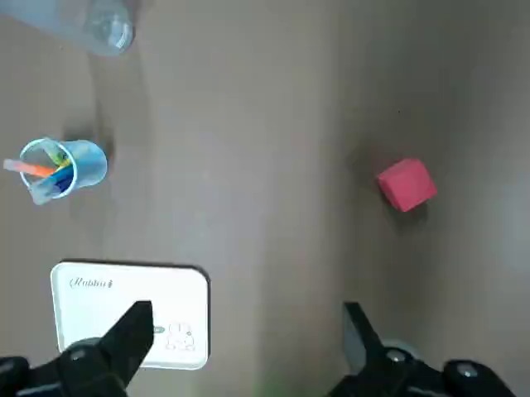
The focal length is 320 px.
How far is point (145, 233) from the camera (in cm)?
59.9
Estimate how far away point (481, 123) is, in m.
0.536
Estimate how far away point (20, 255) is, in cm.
61.7
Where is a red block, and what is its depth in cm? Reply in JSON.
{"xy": [407, 185], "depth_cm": 50.1}
